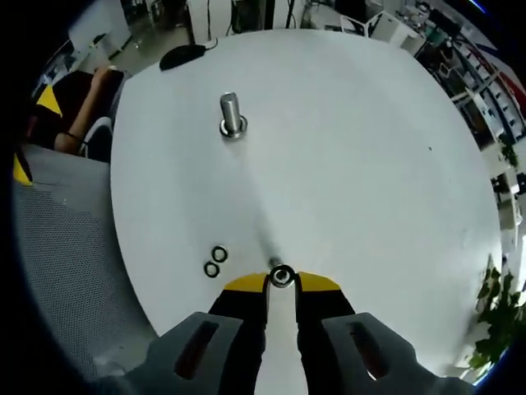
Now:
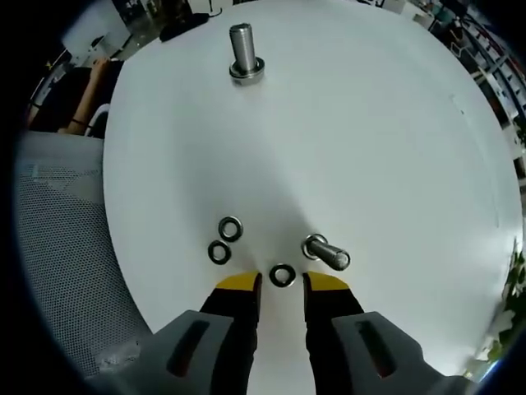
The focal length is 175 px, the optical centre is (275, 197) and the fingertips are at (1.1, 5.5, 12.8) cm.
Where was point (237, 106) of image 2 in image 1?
[224, 157]
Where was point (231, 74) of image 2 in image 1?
[220, 131]
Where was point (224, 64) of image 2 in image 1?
[216, 115]
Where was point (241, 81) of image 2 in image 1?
[228, 138]
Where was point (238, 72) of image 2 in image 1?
[226, 130]
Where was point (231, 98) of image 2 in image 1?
[219, 150]
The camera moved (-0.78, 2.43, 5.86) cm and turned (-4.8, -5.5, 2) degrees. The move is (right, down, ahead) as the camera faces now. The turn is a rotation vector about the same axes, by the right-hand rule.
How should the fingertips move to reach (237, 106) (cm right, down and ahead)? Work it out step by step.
In image 1: (224, 157)
Lens distortion: too large to triangulate
Estimated depth ≈ 14.2 cm
Right of the camera ≈ -3.6 cm
Down from the camera ≈ -8.3 cm
Offset = (right, down, depth) - fingertips = (-3.6, -8.3, 14.2) - (1.1, 5.5, 12.8) = (-4.7, -13.8, 1.4) cm
Is that point where the fingertips would close? no
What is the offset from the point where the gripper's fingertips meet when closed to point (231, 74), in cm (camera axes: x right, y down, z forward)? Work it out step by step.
In image 1: (220, 131)
Lens distortion: too large to triangulate
Estimated depth ≈ 13.6 cm
Right of the camera ≈ -4.4 cm
Down from the camera ≈ -12.1 cm
Offset = (right, down, depth) - fingertips = (-4.4, -12.1, 13.6) - (1.1, 5.5, 12.8) = (-5.5, -17.6, 0.8) cm
Is that point where the fingertips would close? no
